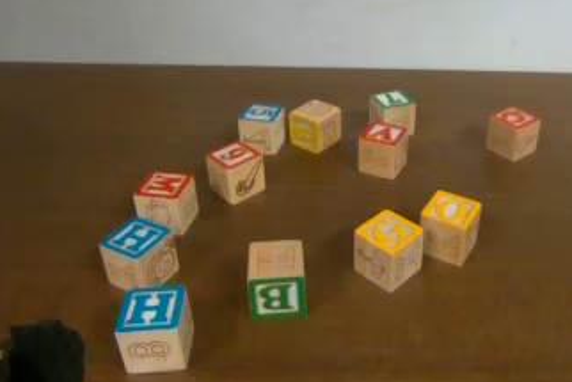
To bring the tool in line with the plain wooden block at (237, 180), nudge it left.
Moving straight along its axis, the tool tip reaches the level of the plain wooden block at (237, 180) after 27 centimeters.
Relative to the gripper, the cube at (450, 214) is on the right.
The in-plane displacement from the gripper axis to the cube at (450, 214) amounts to 5 centimeters to the right and 12 centimeters down.
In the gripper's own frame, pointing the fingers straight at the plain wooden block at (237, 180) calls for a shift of 9 centimeters to the left and 13 centimeters down.
